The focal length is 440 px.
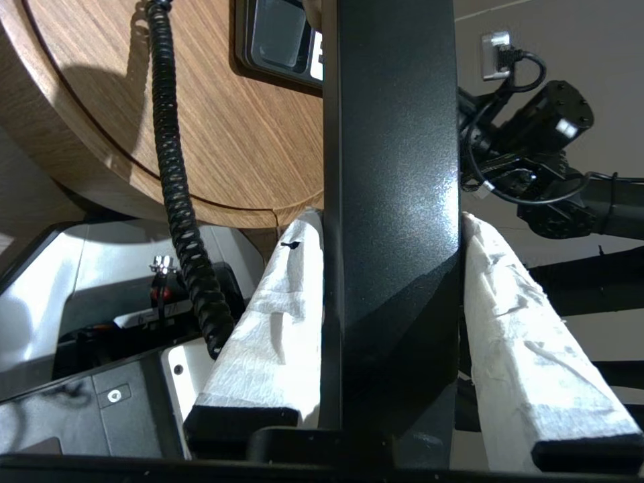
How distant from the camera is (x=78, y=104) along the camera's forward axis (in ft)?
1.018

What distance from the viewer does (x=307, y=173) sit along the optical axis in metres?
0.498

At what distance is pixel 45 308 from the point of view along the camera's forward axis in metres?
0.590

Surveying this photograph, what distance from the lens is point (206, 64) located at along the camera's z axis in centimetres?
38.0

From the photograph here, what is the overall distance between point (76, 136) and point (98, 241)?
36.2 cm

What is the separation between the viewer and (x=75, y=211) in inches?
35.35

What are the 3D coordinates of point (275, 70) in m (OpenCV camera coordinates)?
(-0.039, -0.152, 0.399)

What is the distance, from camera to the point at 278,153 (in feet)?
1.523

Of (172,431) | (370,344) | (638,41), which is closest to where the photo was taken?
(370,344)

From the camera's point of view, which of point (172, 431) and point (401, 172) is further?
point (172, 431)

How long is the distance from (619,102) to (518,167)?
1.790ft

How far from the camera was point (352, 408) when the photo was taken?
9.6cm

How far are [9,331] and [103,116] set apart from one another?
1.274 ft

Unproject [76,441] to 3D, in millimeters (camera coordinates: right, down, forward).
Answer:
(-232, 191, 434)

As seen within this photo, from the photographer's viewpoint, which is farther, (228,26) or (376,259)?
(228,26)

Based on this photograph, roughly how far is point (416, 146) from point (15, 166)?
0.928 metres

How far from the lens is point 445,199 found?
0.097m

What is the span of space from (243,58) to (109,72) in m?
0.112

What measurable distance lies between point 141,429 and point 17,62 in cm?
35.3

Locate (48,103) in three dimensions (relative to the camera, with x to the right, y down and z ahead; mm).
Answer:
(-175, -89, 298)

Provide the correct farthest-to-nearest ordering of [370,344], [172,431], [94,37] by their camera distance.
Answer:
[172,431]
[94,37]
[370,344]

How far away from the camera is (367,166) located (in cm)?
9.6

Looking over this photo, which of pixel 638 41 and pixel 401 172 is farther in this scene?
pixel 638 41
